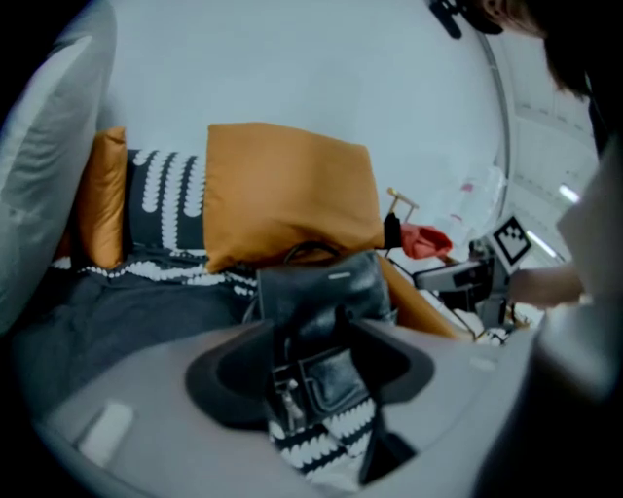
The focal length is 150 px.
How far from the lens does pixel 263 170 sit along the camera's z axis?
27.7cm

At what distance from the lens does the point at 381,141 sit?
1.599 feet

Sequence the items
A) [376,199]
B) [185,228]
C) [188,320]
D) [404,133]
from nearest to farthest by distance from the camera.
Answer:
1. [188,320]
2. [185,228]
3. [376,199]
4. [404,133]

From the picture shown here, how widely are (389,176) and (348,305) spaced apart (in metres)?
0.644

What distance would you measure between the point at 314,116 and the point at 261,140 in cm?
22.9

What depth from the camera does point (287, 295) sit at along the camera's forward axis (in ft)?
0.586

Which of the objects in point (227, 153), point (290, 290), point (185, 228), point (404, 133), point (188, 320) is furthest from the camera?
point (404, 133)

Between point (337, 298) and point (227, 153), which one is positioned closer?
point (337, 298)

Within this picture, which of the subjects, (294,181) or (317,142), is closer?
(294,181)

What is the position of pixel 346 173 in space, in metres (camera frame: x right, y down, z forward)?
(0.092, -0.210, 0.375)

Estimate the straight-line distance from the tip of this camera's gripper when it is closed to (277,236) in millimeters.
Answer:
214

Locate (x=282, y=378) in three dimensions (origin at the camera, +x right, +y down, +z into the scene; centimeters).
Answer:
(-3.6, 15.5, 13.9)

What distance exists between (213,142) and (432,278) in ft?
1.652

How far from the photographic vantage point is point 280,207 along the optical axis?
28.6 centimetres

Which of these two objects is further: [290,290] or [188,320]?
[188,320]

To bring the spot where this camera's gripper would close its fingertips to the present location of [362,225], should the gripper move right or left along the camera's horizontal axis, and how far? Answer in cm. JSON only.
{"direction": "right", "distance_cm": 13.2}

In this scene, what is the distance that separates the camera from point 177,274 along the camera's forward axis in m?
0.270

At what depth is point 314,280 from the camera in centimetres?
20.0

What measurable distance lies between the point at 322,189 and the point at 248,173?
16.8 cm

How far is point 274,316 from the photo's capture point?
160mm

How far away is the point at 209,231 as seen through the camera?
0.263 metres

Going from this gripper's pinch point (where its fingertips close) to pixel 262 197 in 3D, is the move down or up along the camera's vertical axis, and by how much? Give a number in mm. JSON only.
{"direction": "up", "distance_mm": 155}

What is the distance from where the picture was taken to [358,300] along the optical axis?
0.220m

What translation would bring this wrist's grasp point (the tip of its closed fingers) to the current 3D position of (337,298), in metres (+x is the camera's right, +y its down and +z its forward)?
(0.027, 0.016, 0.091)

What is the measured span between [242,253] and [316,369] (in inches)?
9.28

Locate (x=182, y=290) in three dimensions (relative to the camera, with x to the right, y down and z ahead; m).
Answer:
(-0.291, 0.093, 0.259)

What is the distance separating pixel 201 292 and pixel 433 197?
1261 millimetres
